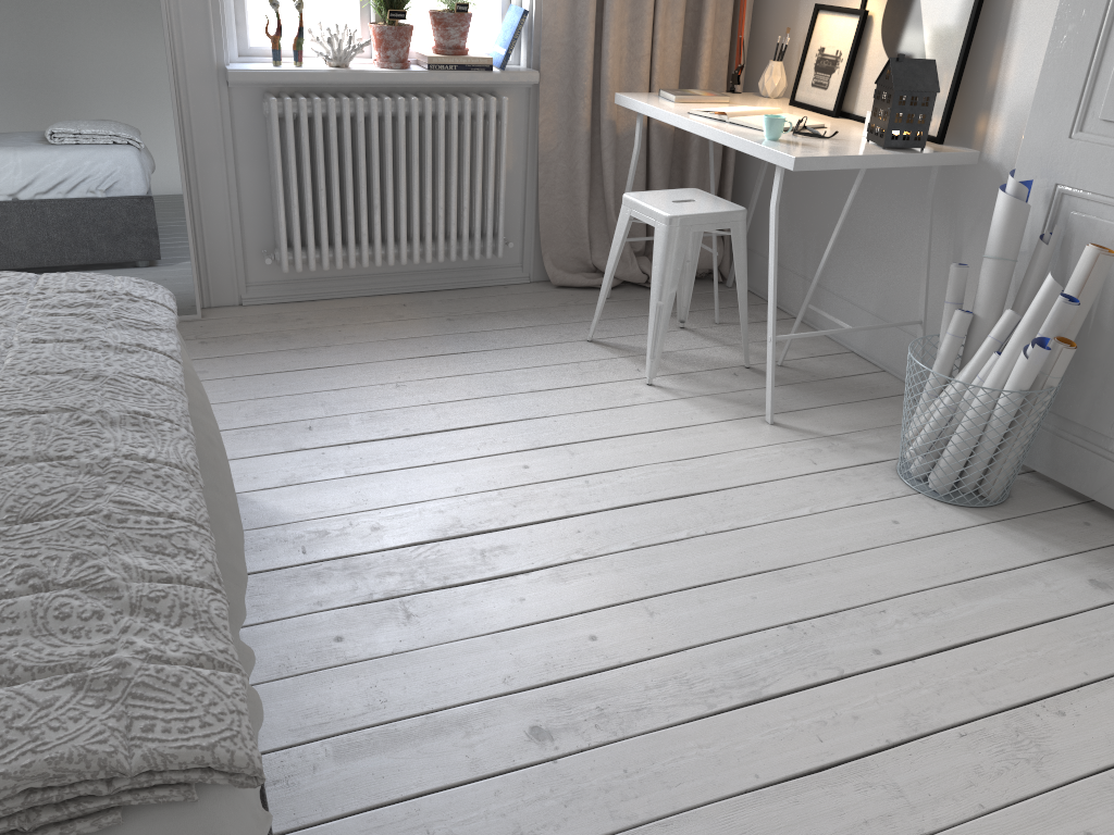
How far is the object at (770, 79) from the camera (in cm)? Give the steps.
Edge pixels: (772, 60), (772, 98)
True span ≈ 14.1 cm
Span in the image = 98 − 60 = 38 px
Focal length ≈ 960 px
Distance from the camera = focal length × true span / span in the image = 960 × 14.1 / 38 = 356.2 cm
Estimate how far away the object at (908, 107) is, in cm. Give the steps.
Edge pixels: (902, 55), (902, 149)
True span ≈ 26.5 cm
Span in the image = 149 − 55 = 94 px
Distance from the camera = focal length × true span / span in the image = 960 × 26.5 / 94 = 270.6 cm
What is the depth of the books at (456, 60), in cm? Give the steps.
Edge pixels: (411, 57), (492, 60)
True span ≈ 28.9 cm
Span in the image = √((492 − 411)² + (60 − 57)²) = 81 px
Distance from the camera = focal length × true span / span in the image = 960 × 28.9 / 81 = 342.5 cm
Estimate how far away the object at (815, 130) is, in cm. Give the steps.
Edge pixels: (792, 126), (838, 132)
True span ≈ 13.4 cm
Span in the image = √((838 − 792)² + (132 − 126)²) = 46 px
Distance from the camera = focal length × true span / span in the image = 960 × 13.4 / 46 = 279.7 cm
